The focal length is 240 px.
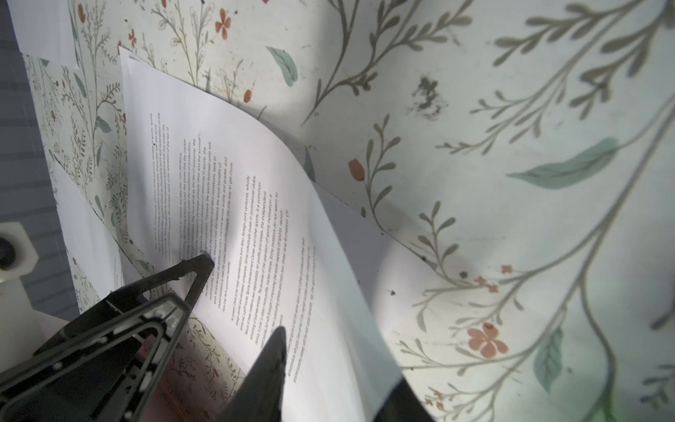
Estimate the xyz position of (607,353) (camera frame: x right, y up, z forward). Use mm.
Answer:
(106, -52, 89)

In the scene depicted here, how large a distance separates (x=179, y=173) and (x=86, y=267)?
1.431 ft

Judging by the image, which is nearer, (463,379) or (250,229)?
(463,379)

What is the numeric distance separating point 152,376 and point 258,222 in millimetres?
95

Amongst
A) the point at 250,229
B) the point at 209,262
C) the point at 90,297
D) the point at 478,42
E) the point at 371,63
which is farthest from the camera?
the point at 90,297

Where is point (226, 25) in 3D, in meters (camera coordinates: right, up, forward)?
(-0.060, 0.103, 0.144)

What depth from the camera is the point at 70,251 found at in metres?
0.491

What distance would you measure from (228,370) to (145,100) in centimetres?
26.3

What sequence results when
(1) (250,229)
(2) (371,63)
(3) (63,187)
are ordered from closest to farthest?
(2) (371,63) < (1) (250,229) < (3) (63,187)

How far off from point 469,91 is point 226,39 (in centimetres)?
14.1

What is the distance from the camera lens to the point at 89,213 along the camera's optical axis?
369 mm

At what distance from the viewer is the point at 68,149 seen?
1.149 ft

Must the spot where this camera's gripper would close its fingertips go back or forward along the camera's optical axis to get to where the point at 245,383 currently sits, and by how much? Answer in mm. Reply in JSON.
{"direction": "back", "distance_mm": 29}

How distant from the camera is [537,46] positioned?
79mm

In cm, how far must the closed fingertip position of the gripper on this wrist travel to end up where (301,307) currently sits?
8.0

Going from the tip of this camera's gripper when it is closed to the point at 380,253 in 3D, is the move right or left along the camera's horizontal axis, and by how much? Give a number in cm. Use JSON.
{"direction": "right", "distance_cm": 3.0}

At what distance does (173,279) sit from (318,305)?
0.444 feet

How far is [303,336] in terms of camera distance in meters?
0.177

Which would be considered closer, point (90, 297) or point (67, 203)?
point (67, 203)

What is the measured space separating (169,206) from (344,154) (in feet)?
0.654

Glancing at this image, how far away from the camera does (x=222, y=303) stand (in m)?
0.227

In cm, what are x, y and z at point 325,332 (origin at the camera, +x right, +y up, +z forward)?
(-0.1, -8.2, 16.4)

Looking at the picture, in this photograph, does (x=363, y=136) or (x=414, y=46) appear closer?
(x=414, y=46)

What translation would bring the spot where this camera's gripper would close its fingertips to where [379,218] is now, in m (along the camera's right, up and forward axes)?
(0.029, 0.044, 0.029)

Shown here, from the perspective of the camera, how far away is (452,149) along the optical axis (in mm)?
99

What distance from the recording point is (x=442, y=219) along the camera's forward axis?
0.108 meters

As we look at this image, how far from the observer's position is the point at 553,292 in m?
0.093
